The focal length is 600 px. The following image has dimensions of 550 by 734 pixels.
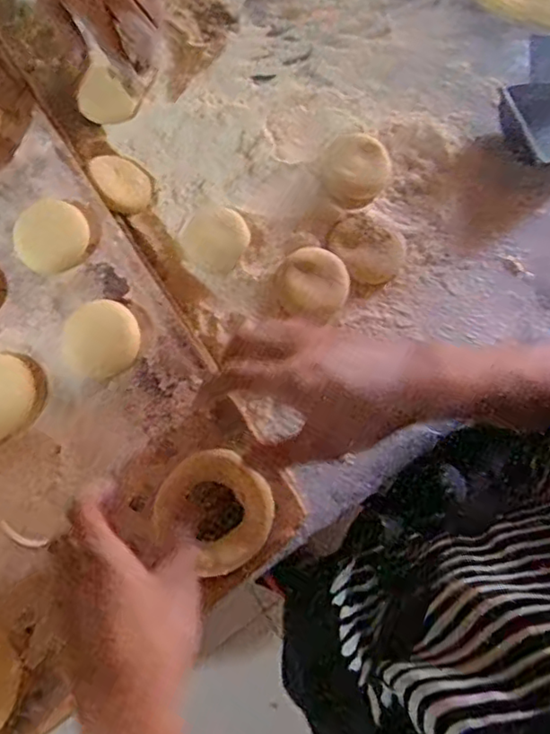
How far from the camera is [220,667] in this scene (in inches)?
47.80

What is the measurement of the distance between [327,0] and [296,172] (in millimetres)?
214

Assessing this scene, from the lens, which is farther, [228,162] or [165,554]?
[228,162]

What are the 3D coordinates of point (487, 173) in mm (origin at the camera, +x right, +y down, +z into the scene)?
(208, -191, 577)

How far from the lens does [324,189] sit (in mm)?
545

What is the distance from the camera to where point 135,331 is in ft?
1.593

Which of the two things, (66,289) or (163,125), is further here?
(163,125)

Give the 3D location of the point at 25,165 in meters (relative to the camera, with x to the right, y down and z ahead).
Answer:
(-0.223, -0.179, 0.497)

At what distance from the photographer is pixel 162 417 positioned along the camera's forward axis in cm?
48.3

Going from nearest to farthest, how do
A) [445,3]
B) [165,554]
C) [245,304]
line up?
[165,554] → [245,304] → [445,3]

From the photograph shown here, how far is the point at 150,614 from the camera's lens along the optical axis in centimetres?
37.8

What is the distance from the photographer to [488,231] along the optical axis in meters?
0.565

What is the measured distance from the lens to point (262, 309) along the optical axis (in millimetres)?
537

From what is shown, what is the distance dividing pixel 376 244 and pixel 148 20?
0.293 metres

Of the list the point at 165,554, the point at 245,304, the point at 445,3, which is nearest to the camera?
the point at 165,554

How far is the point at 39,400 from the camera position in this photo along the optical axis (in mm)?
477

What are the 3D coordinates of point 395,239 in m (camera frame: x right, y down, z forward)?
(0.110, -0.120, 0.548)

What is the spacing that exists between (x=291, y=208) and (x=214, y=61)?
18.4 centimetres

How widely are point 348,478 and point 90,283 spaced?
0.267m

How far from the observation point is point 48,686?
0.448m

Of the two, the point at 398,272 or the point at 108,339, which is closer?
the point at 108,339

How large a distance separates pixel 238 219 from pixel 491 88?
29.7 centimetres

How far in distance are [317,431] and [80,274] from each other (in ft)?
0.774
